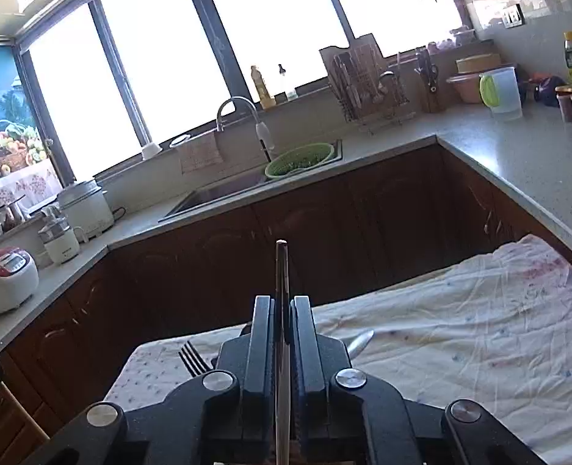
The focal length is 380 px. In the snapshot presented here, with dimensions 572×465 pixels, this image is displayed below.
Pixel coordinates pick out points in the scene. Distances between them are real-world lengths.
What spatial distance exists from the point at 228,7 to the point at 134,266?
1.442 m

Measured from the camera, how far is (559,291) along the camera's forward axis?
0.408 metres

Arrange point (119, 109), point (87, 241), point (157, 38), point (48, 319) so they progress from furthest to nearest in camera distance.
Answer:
1. point (119, 109)
2. point (157, 38)
3. point (87, 241)
4. point (48, 319)

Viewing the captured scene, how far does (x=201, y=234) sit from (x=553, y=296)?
4.164 feet

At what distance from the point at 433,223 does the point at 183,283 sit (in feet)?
3.432

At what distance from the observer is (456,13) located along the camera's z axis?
1583 millimetres

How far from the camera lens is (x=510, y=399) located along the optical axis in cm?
31.6

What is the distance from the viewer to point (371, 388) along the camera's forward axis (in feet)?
0.250

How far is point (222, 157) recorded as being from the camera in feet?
6.181

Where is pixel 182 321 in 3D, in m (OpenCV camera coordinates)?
(-0.471, 0.411, 1.656)

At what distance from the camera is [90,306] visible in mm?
1356

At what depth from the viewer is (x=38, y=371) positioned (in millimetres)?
1009

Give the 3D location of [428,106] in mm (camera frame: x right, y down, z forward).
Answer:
(633, -547, 1515)

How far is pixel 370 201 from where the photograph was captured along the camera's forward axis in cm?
132.5

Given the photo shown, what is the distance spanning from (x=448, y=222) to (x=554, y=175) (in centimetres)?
72.5

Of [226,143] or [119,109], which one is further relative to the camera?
[119,109]

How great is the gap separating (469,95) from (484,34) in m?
0.487

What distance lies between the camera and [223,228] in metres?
1.444

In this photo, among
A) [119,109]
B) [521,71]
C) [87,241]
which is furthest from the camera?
[119,109]

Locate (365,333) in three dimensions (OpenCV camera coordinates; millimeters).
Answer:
(113, 144, 517)

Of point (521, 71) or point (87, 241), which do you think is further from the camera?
point (87, 241)

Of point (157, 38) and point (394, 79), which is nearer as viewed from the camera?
point (394, 79)

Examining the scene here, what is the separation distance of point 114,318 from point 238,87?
1.332m
